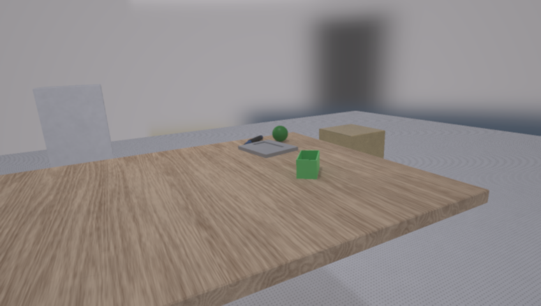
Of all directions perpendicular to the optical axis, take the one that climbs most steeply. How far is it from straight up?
~15 deg
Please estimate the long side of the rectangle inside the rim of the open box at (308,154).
~8.4 centimetres
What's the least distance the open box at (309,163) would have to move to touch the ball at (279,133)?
~27.8 centimetres
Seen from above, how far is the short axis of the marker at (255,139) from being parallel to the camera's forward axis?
~62 deg
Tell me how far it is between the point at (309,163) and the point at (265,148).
~28.4 centimetres
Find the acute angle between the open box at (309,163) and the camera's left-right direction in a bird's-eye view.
~77 deg
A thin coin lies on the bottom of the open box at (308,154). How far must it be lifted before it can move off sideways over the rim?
~4.4 centimetres
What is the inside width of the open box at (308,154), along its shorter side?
~4.3 centimetres
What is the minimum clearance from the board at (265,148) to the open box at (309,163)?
~13.2 centimetres
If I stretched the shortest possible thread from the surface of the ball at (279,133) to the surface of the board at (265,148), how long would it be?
~1.5 centimetres
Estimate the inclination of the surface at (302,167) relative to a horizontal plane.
~90 deg
